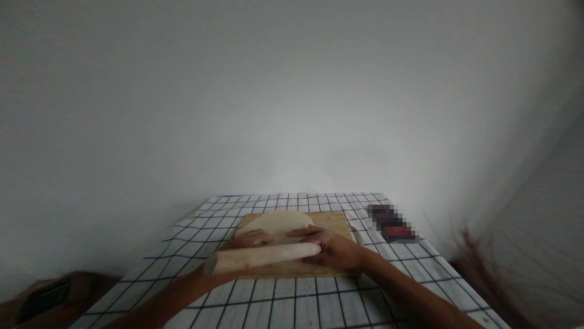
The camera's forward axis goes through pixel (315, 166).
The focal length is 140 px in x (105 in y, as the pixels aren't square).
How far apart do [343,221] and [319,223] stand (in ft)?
0.24

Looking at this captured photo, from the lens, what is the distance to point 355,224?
422mm

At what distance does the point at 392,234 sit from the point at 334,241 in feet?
0.73

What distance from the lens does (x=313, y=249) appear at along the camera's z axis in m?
0.26

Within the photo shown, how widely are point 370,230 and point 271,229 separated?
271 mm

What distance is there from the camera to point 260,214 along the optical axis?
45.7 centimetres

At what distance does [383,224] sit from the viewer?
0.43 m

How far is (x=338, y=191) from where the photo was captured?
2.006ft

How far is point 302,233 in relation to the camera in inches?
12.37

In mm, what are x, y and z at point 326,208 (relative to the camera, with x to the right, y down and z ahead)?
(37, 194, 500)

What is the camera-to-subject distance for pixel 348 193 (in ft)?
1.98

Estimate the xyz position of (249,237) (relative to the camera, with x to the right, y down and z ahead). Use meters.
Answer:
(-0.133, 0.190, 0.287)

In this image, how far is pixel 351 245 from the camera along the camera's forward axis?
0.26 metres

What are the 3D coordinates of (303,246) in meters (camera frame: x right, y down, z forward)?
(-0.021, 0.185, 0.249)

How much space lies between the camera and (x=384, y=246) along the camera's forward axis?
13.83 inches
